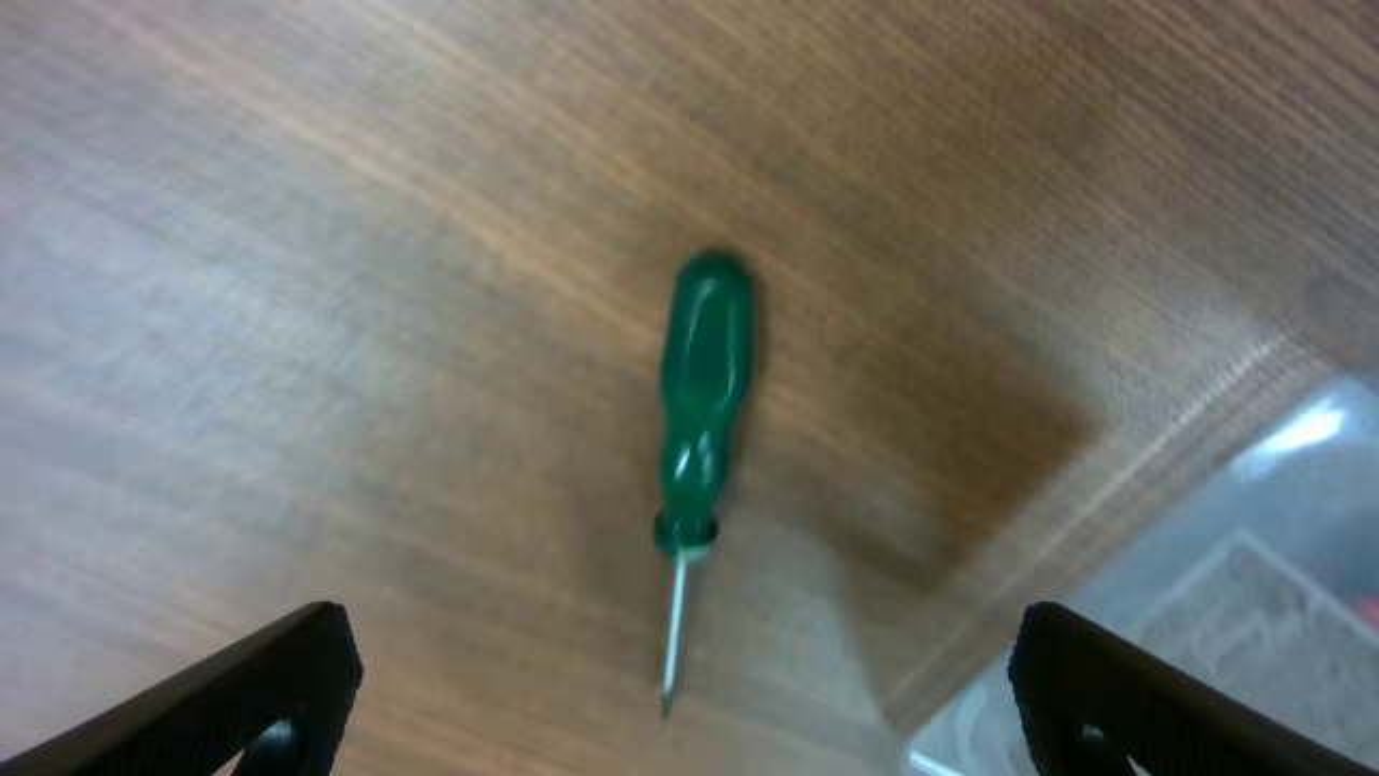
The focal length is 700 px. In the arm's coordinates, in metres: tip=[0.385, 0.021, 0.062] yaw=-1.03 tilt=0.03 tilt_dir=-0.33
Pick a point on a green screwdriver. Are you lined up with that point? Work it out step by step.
Green screwdriver: at (705, 363)
Spot straight below the gripper: (681, 432)
Offset right in the image ≈ 0.005 m
Offset up in the image ≈ 0.016 m
Image right, in the arm's axes = (cos(yaw), sin(yaw)) = (cos(-1.03), sin(-1.03)) = (0.515, -0.857)
Image up, in the arm's axes = (-sin(yaw), cos(yaw)) = (0.857, 0.515)
Move = offset right × image right + offset up × image up = 0.005 × (0.515, -0.857) + 0.016 × (0.857, 0.515) = (0.016, 0.004) m
Goal = tip + move = (0.385, 0.021) + (0.016, 0.004) = (0.401, 0.025) m
Distance to move = √(0.016² + 0.004²) = 0.016 m
Lined up (within 0.02 m)? 0.016 < 0.02, so yes
